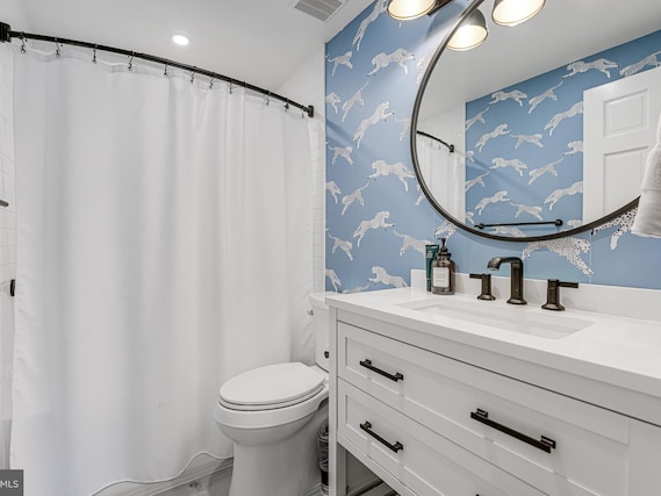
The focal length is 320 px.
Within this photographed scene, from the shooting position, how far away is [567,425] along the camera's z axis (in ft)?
2.08

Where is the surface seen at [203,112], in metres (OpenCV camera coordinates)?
(-0.67, -0.71, 1.64)

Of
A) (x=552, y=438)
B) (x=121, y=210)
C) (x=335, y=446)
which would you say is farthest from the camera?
(x=121, y=210)

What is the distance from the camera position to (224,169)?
1.68m

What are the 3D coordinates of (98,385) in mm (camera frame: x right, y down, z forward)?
(-1032, 608, 1363)

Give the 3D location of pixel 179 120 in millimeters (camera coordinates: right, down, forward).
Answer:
(-758, -639, 1558)

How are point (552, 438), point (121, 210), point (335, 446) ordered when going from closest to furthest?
point (552, 438)
point (335, 446)
point (121, 210)

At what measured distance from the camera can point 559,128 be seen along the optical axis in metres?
1.05

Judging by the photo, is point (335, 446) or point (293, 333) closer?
point (335, 446)

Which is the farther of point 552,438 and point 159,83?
point 159,83

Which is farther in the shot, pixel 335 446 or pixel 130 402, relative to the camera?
pixel 130 402

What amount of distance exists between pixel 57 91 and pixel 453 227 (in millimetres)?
1765

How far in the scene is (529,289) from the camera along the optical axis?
1118 mm

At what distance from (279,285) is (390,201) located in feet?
2.63

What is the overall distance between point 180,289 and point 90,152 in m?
0.73

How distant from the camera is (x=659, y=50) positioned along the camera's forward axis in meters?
0.90

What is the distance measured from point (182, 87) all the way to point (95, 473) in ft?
5.98

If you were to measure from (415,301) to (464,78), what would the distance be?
91cm

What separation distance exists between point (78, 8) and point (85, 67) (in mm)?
564

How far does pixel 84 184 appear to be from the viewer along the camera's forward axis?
1.34 meters

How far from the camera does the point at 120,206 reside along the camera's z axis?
142 cm

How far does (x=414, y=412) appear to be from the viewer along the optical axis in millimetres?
900

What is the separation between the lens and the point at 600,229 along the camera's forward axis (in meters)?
0.98
